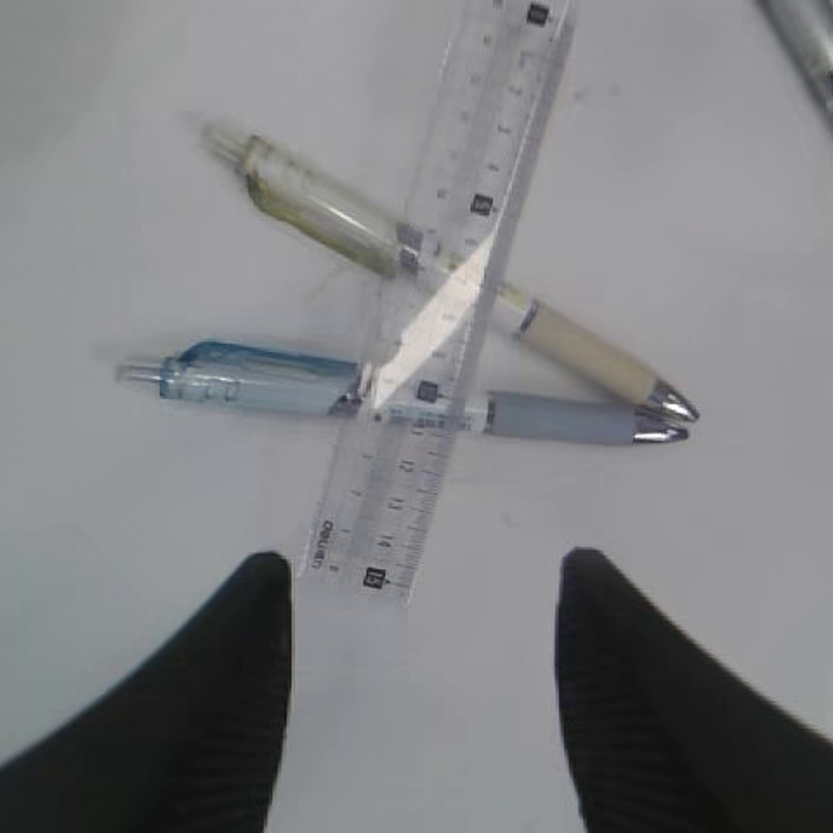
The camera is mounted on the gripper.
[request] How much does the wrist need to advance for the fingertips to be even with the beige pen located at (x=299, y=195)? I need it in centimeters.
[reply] 12.1 cm
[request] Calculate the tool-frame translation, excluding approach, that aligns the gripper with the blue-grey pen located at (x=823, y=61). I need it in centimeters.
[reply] right 10.6 cm, then up 7.2 cm
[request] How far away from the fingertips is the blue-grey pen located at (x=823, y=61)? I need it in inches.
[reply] 7.6 in
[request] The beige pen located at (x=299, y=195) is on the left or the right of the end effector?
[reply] left
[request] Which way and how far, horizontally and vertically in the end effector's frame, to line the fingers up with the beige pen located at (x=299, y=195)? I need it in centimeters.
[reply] left 3.2 cm, then up 4.0 cm
